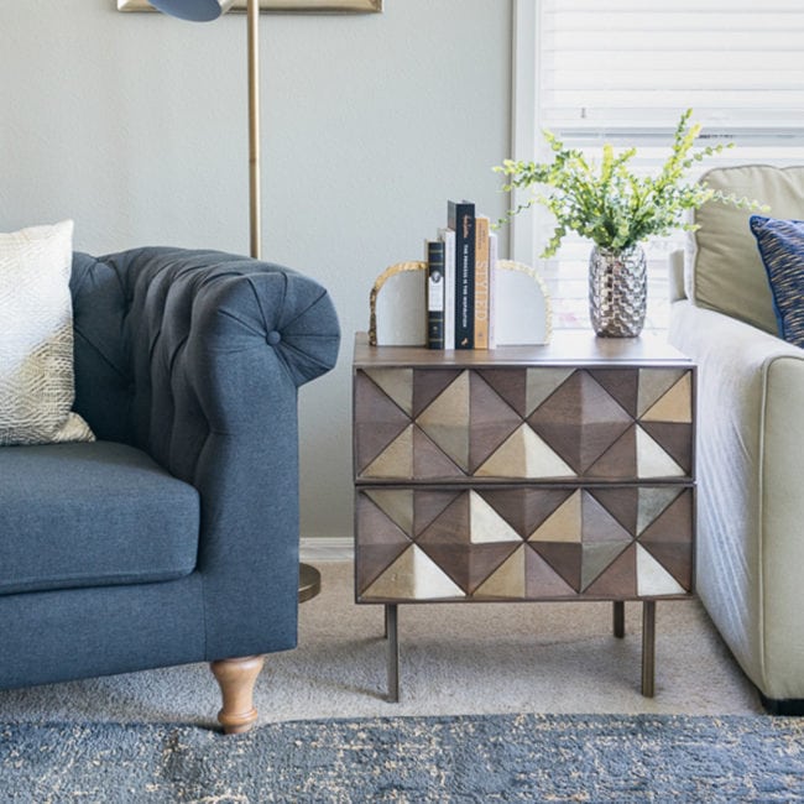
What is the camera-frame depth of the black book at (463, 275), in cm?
226.6
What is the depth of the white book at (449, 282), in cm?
226.4
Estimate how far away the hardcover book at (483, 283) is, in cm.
227.3
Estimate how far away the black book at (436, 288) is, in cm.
226.2
